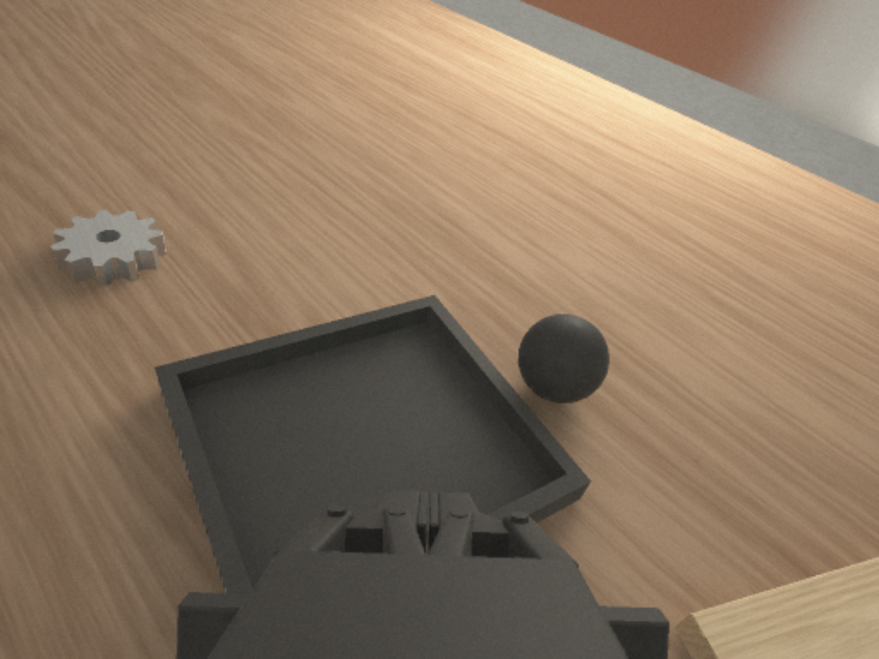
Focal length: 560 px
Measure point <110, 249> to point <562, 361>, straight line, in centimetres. 23 cm
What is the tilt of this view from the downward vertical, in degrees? 48°
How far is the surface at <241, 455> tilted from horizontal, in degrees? 0°
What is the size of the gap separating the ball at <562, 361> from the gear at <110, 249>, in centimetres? 19 cm
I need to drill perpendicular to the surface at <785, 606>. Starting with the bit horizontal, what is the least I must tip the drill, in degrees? 90°
